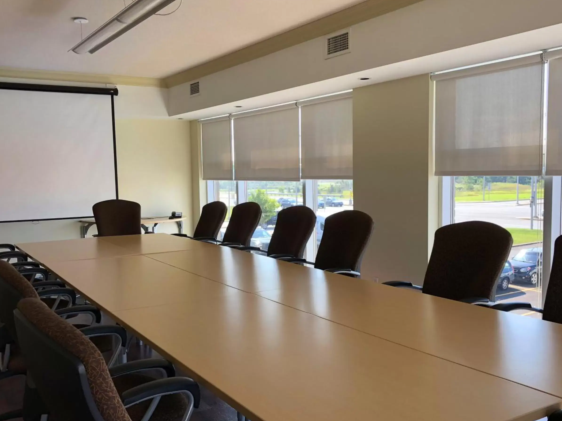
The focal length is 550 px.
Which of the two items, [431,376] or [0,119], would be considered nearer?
[431,376]

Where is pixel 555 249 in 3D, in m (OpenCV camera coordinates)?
(1.25, 0.18, 2.54)

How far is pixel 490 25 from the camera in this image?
12.2 feet

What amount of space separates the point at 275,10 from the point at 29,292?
3679mm

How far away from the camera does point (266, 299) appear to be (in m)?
2.68

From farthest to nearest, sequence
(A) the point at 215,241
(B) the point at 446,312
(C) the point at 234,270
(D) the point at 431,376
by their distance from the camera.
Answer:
(A) the point at 215,241
(C) the point at 234,270
(B) the point at 446,312
(D) the point at 431,376

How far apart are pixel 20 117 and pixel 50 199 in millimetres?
1090

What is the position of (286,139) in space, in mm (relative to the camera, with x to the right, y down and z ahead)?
(61, -885, 6855)

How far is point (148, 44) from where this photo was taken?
5777 millimetres

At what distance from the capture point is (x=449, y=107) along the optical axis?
4.83m

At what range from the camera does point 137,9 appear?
3.88 metres

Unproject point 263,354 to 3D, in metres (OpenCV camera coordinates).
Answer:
(-0.06, 0.49, 1.85)

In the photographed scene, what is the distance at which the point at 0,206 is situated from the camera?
6844 mm

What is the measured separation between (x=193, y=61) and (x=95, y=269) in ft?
12.8

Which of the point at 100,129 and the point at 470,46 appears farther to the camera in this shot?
the point at 100,129

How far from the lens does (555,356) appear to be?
1792 mm

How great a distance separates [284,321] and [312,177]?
4.29 metres

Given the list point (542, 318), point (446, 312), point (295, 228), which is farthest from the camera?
point (295, 228)

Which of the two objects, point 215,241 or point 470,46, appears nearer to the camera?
point 470,46

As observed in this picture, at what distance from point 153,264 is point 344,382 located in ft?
7.91

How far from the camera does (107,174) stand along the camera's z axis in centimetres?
754

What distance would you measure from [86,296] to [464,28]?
304 cm

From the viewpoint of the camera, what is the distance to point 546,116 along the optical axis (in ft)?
13.6
